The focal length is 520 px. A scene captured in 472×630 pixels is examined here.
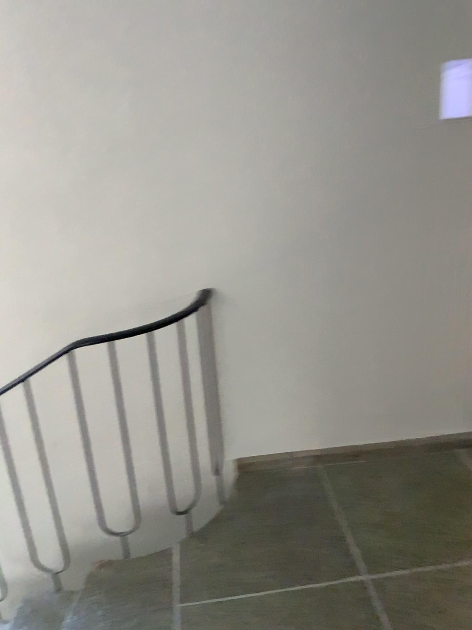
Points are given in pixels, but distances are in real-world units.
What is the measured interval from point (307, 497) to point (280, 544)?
0.95 feet

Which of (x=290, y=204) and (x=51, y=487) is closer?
(x=290, y=204)

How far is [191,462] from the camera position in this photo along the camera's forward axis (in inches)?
96.0

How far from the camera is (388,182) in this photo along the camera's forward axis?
2.11 meters

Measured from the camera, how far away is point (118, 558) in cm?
224

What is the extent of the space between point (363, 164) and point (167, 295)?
956 mm

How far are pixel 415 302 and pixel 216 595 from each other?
1.41 metres

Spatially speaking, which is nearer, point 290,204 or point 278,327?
point 290,204

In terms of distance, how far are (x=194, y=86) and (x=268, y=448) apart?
161 centimetres

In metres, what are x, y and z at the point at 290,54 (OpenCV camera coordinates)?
(0.20, -0.93, 1.92)

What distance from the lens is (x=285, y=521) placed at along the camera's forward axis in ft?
6.98

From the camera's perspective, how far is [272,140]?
201 centimetres

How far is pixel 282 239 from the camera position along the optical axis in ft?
7.01

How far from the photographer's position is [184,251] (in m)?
2.12

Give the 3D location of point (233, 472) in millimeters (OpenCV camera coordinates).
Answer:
(-7, 776, 2463)

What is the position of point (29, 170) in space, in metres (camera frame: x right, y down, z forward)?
(-0.78, -0.52, 1.97)

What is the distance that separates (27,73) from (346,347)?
166cm

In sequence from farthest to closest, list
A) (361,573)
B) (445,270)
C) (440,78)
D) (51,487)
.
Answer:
(51,487) → (445,270) → (440,78) → (361,573)

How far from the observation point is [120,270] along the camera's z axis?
2.12 metres

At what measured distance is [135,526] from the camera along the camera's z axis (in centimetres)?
235

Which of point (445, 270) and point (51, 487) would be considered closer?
point (445, 270)

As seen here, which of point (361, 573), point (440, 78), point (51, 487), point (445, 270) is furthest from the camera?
point (51, 487)

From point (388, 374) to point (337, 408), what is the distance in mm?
285
